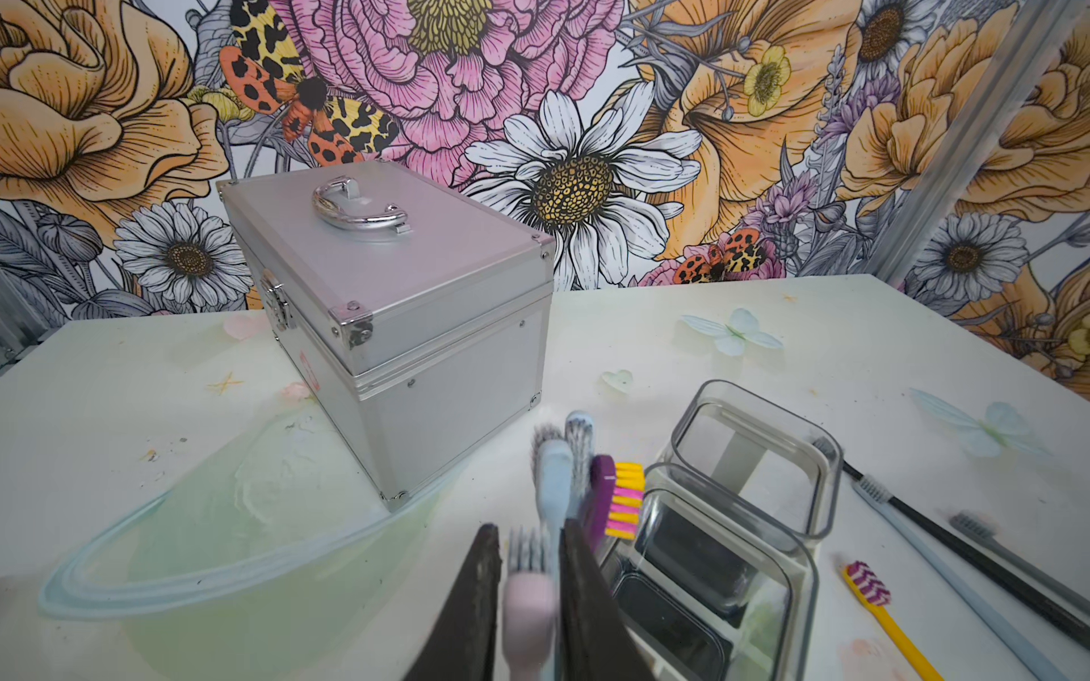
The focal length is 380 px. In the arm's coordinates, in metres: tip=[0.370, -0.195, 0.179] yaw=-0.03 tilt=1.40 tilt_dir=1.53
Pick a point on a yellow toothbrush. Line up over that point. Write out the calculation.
Yellow toothbrush: pixel (860, 577)
Where the gripper would land: (533, 545)
Error right in the picture ≈ 0.224 m
Error up in the picture ≈ 0.065 m, after correcting for the viewing angle (in raw pixels, the point is below the landing spot)
Picture right, in the arm's axes = (cos(yaw), sin(yaw)) = (cos(-0.03), sin(-0.03)) = (1.000, -0.030)
Picture up, in the arm's axes = (-sin(yaw), cos(yaw)) = (0.030, 1.000)
Move = error right * picture right + error up * picture up = 0.224 * (1.000, -0.030) + 0.065 * (0.030, 1.000) = (0.226, 0.058) m
Goal = tip + move = (0.370, -0.195) + (0.226, 0.058) = (0.596, -0.137) m
Length of the move = sqrt(0.226^2 + 0.058^2) = 0.233 m
Lined up already (within 0.02 m)? 0.233 >= 0.02, so no
